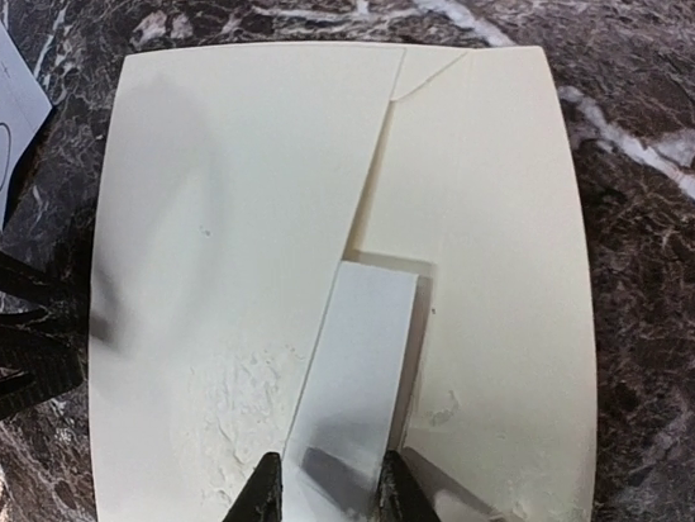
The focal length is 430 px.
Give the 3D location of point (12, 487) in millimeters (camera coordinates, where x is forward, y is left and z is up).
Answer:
(174, 191, -133)

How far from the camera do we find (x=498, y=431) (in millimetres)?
89

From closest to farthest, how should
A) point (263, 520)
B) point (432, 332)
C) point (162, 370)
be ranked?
point (263, 520) < point (432, 332) < point (162, 370)

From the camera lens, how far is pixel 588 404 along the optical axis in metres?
0.08

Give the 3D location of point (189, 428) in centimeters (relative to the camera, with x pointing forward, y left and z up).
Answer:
(11.8, 4.7, -5.1)

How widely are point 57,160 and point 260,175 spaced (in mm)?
96

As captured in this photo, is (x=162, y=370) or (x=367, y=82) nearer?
(x=367, y=82)

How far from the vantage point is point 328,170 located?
0.10m

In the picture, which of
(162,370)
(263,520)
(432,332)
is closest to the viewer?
(263,520)

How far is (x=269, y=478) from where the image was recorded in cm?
7.9

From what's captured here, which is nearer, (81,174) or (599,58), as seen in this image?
(599,58)

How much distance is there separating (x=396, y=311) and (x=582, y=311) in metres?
0.04

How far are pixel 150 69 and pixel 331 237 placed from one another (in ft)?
0.27

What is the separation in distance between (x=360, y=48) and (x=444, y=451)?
98 millimetres

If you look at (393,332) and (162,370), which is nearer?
(393,332)

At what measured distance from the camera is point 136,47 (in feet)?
0.40

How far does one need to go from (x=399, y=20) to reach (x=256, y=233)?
6.4cm

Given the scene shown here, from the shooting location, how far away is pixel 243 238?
108 millimetres

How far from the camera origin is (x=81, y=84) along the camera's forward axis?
0.433ft

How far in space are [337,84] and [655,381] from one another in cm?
10.3

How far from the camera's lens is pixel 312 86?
0.331 ft

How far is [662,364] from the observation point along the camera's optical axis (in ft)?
0.26

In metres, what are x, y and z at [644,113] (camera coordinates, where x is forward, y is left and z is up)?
(0.077, -0.067, 0.032)
